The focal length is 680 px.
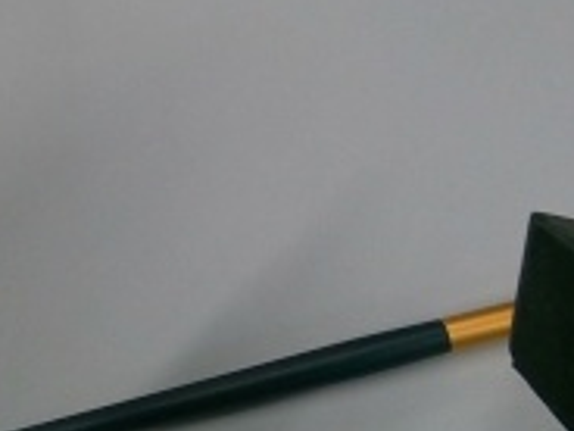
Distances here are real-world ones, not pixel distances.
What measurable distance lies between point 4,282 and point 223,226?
0.056 metres

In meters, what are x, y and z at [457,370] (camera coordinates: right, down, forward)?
(0.036, 0.034, 0.155)

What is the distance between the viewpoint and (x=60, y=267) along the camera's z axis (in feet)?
0.531

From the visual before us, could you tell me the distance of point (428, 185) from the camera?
0.178m

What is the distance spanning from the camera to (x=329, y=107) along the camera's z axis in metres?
0.189

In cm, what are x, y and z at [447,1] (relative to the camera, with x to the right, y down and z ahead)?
(4.6, -6.3, 20.9)

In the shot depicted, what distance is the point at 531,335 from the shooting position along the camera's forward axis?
102mm

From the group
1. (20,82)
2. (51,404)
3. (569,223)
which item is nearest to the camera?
(569,223)

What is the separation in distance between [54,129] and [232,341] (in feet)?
0.258

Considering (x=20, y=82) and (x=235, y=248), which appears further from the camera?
(x=20, y=82)

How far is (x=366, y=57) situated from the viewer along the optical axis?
0.649 ft

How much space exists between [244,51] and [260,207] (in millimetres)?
52

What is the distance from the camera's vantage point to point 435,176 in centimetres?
17.9

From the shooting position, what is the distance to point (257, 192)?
175 millimetres

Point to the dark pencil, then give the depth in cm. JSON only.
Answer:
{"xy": [219, 388], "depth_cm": 14.7}

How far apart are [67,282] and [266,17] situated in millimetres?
100

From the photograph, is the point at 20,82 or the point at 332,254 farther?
the point at 20,82

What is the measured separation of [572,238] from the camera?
0.094m
